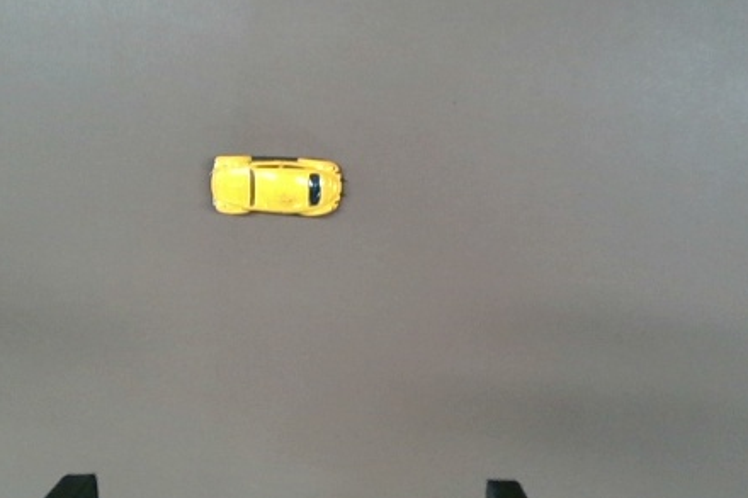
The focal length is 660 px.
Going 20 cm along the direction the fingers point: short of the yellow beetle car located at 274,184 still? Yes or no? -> yes
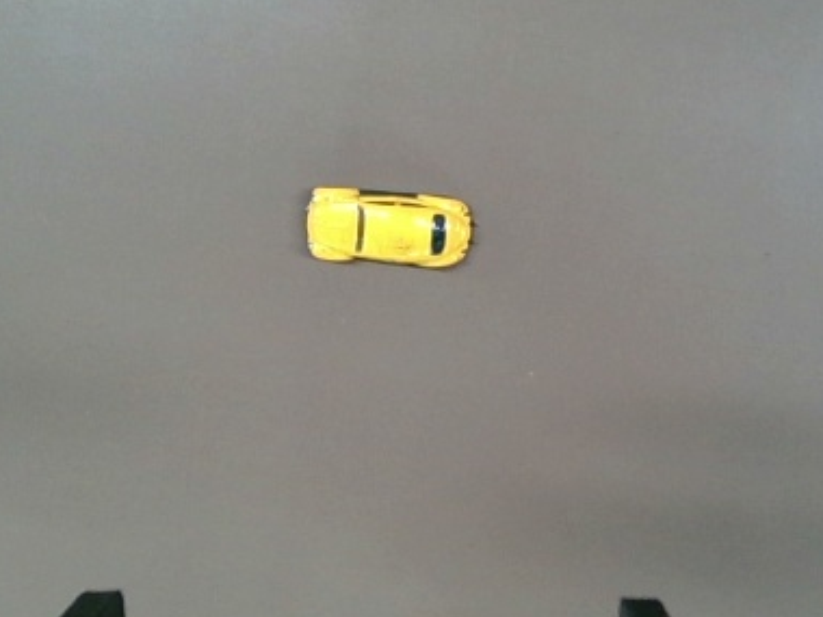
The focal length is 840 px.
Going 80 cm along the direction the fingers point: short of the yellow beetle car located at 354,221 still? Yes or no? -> no
